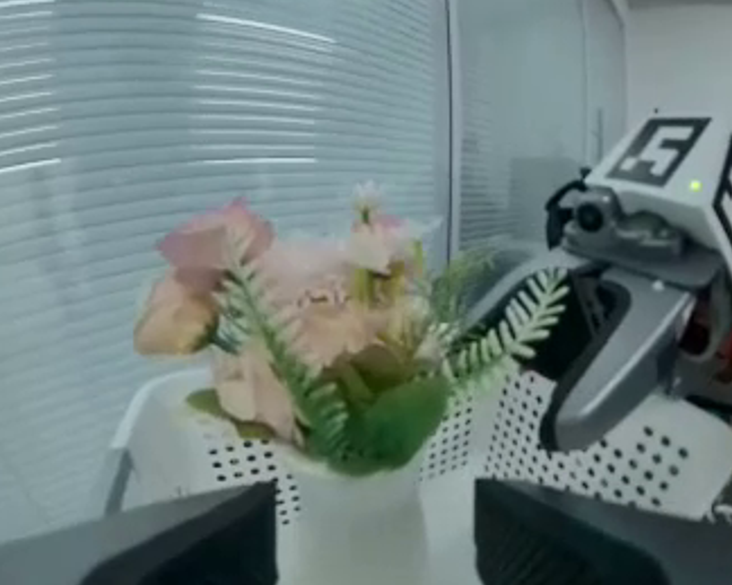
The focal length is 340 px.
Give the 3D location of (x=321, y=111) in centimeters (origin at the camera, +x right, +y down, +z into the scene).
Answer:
(-7.4, -31.1, 54.9)

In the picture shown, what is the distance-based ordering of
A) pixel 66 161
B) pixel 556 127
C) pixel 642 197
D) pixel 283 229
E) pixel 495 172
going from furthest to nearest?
pixel 556 127
pixel 495 172
pixel 283 229
pixel 66 161
pixel 642 197

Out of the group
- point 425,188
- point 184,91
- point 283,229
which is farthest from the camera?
point 425,188

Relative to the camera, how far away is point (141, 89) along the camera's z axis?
1.200 ft

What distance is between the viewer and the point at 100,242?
376mm

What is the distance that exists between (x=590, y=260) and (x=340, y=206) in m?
0.497

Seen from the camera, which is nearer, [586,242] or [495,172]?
[586,242]

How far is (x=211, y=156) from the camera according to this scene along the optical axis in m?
0.451

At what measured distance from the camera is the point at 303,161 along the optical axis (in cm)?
55.0

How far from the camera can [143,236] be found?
412mm

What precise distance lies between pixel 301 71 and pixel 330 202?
228mm

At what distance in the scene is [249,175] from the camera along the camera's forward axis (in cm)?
49.5

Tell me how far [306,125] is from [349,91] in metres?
0.116

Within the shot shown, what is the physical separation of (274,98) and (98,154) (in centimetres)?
27.0

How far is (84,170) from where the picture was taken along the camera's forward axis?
1.130ft

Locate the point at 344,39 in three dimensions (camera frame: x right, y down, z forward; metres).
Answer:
(-0.037, -0.456, 0.540)

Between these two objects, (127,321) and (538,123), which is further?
(538,123)

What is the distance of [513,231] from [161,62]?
1011mm

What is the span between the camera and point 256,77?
464 mm

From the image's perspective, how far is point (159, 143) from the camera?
0.400 meters

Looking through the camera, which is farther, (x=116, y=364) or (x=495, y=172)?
(x=495, y=172)

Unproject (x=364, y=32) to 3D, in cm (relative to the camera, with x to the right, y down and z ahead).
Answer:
(-0.1, -49.1, 56.3)

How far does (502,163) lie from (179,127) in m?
0.844
